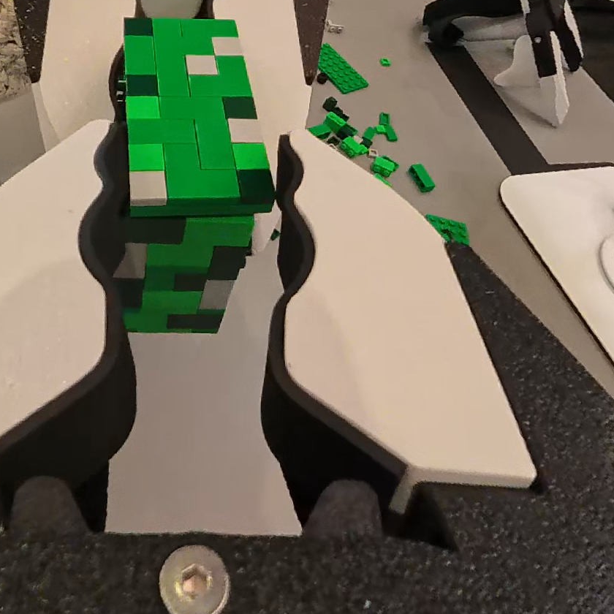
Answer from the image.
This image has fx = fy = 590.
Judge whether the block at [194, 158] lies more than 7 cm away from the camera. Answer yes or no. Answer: yes
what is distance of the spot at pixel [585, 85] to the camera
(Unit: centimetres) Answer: 66.4 cm
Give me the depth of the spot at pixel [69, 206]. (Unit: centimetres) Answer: 9.3 cm
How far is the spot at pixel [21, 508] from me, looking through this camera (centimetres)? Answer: 5.9 cm
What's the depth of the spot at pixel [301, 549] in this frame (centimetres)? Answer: 5.9 cm
